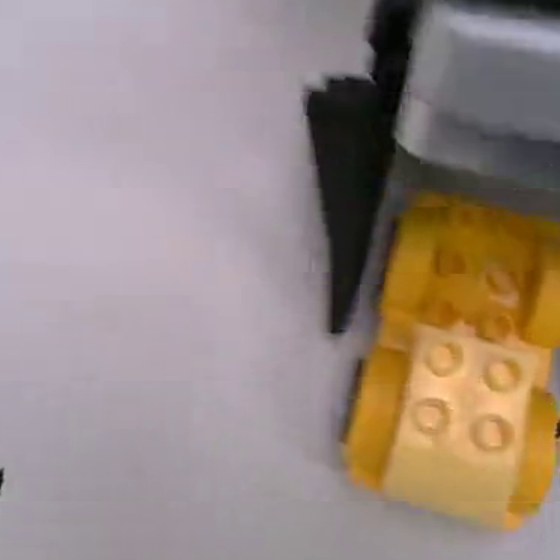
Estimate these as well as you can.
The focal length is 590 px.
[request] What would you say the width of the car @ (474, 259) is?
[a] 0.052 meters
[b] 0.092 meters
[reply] [a] 0.052 meters
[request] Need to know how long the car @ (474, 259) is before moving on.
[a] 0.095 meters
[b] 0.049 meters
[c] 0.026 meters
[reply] [a] 0.095 meters
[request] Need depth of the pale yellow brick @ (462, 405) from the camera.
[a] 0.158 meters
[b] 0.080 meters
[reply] [a] 0.158 meters
